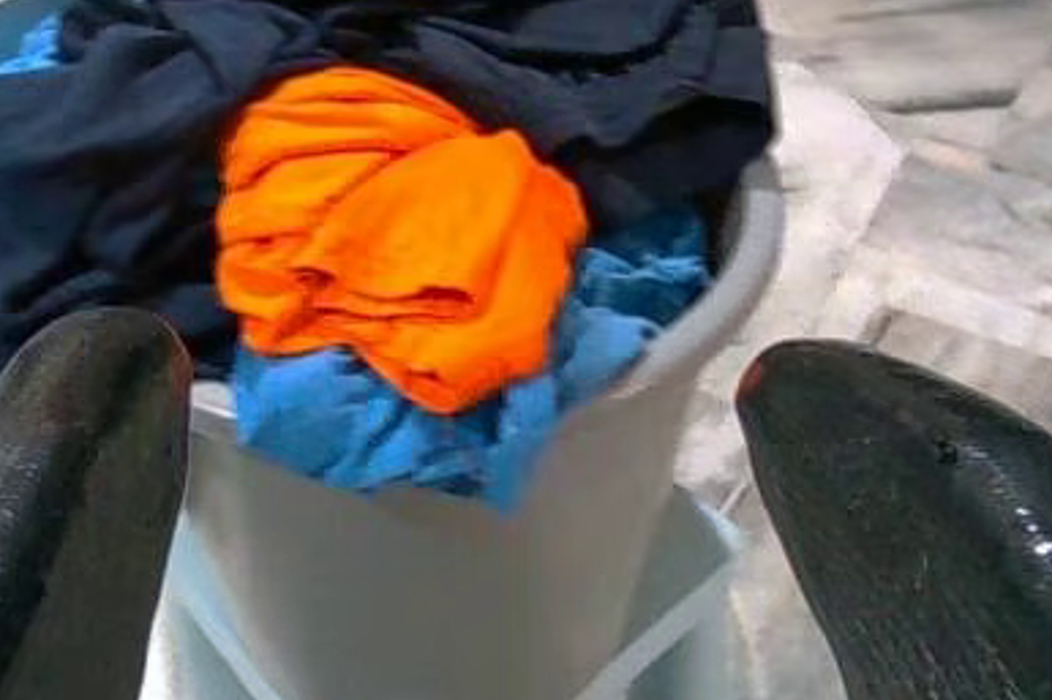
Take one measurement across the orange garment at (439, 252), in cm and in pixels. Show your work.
Physical span ≈ 13.4 cm
Opposite edges: (225, 180), (563, 294)
Span in pixels = √((563 − 225)² + (294 − 180)²) = 357 px
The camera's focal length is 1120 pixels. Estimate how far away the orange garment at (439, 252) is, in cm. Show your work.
Depth = focal length × physical span ÷ span in pixels = 1120 × 13.4 ÷ 357 = 42.0 cm
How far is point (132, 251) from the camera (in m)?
0.405
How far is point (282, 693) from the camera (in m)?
0.637
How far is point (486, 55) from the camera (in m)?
0.501
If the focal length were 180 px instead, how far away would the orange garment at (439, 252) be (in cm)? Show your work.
Depth = focal length × physical span ÷ span in pixels = 180 × 13.4 ÷ 357 = 6.8 cm
